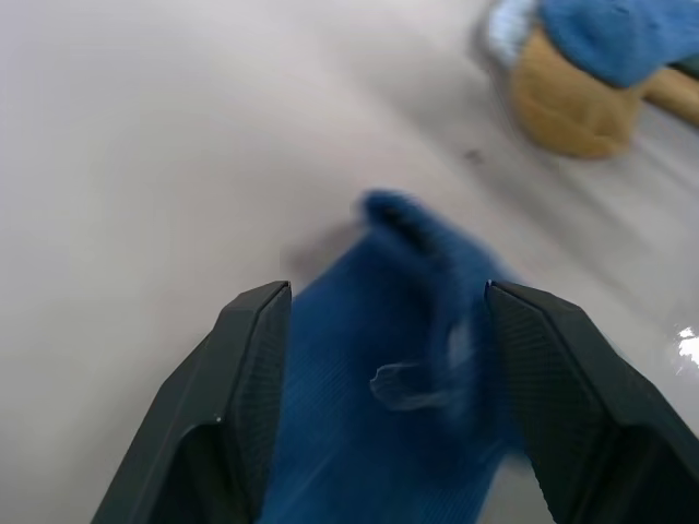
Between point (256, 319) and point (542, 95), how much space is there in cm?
18.9

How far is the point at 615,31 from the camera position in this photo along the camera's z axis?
0.220 meters

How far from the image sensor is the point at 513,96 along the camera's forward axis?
209 mm

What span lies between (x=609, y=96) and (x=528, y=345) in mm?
197

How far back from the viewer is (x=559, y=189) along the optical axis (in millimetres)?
197

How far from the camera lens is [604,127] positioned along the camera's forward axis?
0.208 metres

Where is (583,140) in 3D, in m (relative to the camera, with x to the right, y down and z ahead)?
(0.112, -0.060, 0.204)

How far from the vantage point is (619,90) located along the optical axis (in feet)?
0.736

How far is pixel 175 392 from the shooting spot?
0.065 m

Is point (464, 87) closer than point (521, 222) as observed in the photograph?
No

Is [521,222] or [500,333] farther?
[521,222]

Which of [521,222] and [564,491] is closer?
[564,491]

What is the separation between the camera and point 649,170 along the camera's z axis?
0.717 ft

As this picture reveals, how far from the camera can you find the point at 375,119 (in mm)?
193

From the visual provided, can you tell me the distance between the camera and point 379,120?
7.61 inches

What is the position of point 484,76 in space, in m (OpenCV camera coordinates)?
(0.072, -0.101, 0.231)

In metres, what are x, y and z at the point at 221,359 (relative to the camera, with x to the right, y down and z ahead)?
(-0.020, 0.015, 0.068)

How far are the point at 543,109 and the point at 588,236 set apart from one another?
0.210 feet

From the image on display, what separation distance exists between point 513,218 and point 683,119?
0.156 m

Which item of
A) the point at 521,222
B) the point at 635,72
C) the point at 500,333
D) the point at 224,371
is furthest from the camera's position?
the point at 635,72

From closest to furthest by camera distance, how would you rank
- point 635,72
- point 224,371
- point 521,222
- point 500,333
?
point 224,371, point 500,333, point 521,222, point 635,72

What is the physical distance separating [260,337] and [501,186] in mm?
149

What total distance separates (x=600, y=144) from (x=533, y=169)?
39 mm
